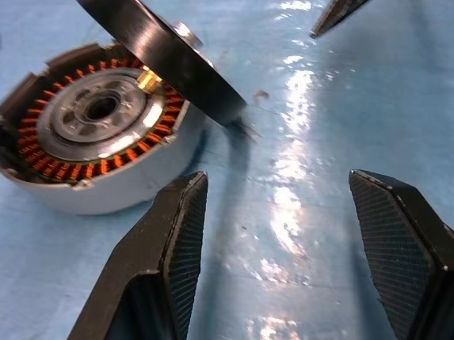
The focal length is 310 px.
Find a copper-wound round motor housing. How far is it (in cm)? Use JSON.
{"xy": [92, 144], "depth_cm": 13.2}
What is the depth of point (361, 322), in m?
0.111
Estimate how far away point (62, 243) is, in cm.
13.6
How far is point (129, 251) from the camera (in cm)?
6.6
